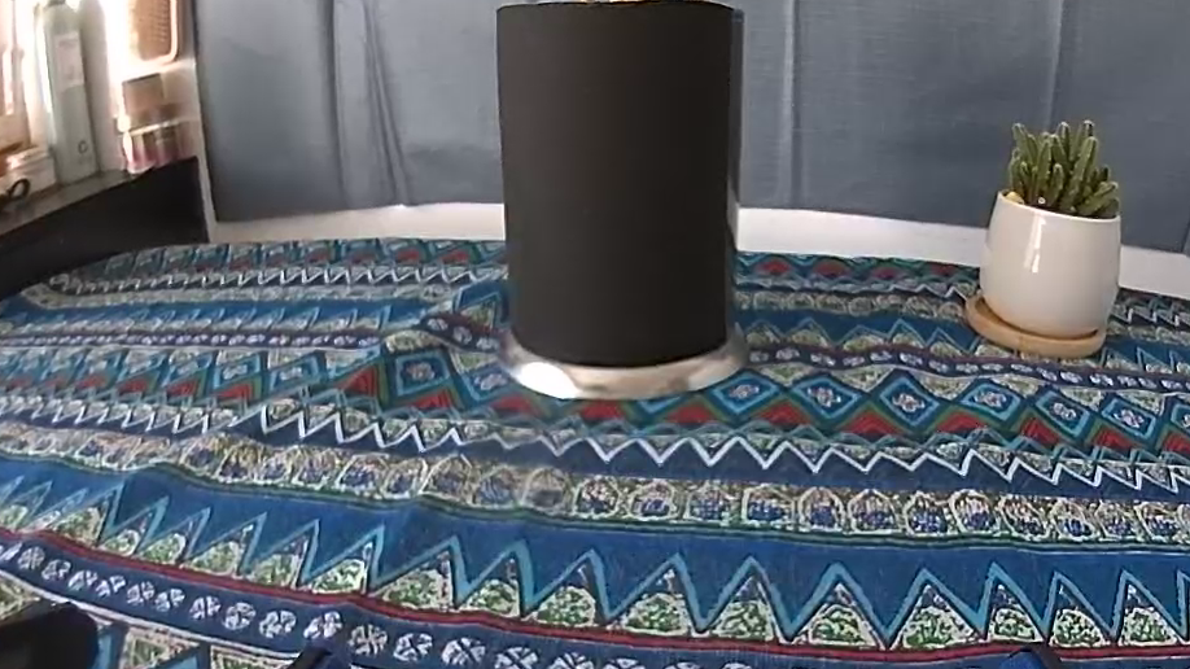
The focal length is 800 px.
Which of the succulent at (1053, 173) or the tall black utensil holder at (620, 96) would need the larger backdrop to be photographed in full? The tall black utensil holder
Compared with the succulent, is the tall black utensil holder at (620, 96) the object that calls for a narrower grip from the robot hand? No
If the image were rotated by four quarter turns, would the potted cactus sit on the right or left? Right
